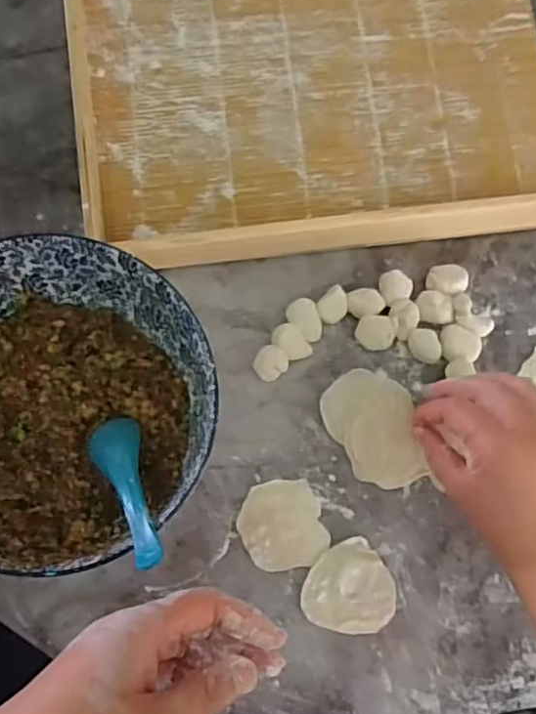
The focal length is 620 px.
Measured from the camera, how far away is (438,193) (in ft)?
1.775

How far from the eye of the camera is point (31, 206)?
511mm

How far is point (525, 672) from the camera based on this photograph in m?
0.454

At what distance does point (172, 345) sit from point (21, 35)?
12.50 inches

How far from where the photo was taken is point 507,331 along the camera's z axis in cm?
52.9

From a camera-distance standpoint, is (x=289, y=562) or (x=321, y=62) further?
(x=321, y=62)

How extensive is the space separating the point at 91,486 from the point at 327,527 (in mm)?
179

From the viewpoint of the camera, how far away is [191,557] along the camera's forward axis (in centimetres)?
45.1

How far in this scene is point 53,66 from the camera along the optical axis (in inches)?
21.52

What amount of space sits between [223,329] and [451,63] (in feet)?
0.990

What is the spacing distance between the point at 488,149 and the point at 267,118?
183 millimetres

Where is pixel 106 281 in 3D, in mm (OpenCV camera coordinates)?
(-113, -50, 433)

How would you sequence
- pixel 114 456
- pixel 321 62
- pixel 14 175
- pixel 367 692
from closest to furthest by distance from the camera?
pixel 114 456
pixel 367 692
pixel 14 175
pixel 321 62

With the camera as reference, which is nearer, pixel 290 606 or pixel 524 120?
pixel 290 606

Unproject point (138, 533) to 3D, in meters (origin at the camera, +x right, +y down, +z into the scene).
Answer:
(-0.076, 0.104, 0.349)

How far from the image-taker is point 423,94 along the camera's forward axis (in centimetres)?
56.6

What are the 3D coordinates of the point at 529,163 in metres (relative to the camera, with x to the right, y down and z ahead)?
(0.211, -0.154, 0.556)

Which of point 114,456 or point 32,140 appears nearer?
point 114,456

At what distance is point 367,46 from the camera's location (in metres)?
0.574

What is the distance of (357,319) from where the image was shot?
511mm

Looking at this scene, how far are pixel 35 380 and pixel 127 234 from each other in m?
0.149

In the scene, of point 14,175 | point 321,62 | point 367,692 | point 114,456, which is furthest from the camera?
point 321,62

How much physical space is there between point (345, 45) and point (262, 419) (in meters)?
0.328
